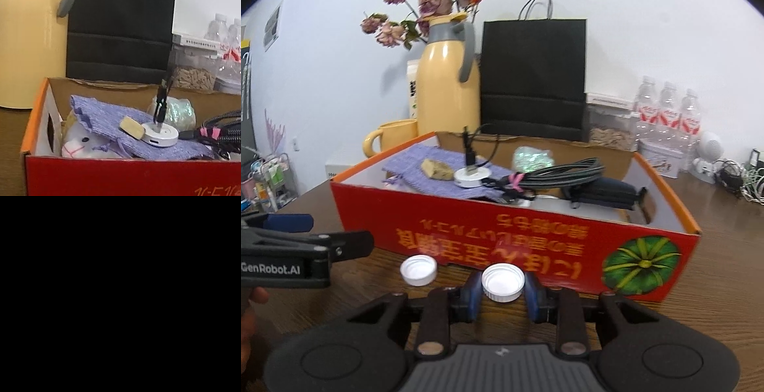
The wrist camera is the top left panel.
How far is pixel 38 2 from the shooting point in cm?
40.5

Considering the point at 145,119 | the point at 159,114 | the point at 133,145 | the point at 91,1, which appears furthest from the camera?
the point at 91,1

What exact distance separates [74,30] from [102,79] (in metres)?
0.12

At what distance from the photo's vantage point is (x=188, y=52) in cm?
57.8

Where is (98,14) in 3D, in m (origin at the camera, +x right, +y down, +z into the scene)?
(-0.043, -0.183, 0.567)

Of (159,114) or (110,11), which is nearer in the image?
(159,114)

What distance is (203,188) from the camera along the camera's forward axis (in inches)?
7.18

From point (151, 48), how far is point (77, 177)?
18.41 inches

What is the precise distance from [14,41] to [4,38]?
0.02 m

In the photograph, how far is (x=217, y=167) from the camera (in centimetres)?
17.8

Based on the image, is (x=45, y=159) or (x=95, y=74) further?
(x=95, y=74)

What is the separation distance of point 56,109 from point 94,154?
0.16m

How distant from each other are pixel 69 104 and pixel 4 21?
0.18 meters

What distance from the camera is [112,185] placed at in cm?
16.7

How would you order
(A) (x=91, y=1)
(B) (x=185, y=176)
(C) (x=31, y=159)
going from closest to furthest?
(C) (x=31, y=159)
(B) (x=185, y=176)
(A) (x=91, y=1)

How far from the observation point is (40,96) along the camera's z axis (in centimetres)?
27.1

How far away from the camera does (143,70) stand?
1.969 ft

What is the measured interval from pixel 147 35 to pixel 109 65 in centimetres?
10.6

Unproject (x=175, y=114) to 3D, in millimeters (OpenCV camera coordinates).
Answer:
(73, 21, 353)

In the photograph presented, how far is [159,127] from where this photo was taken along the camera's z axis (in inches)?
10.55

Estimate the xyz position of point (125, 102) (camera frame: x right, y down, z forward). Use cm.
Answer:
(0.8, 0.6, 39.6)

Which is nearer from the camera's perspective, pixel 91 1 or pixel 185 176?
pixel 185 176

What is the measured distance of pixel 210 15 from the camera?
0.70 metres
